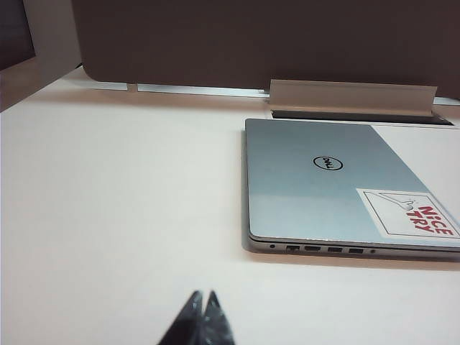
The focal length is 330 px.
### Would nudging the camera rightward bring the laptop closer to the middle of the view?
Yes.

### To slide the laptop to the horizontal centre of the photo, which way should it move, right or left?
Left.

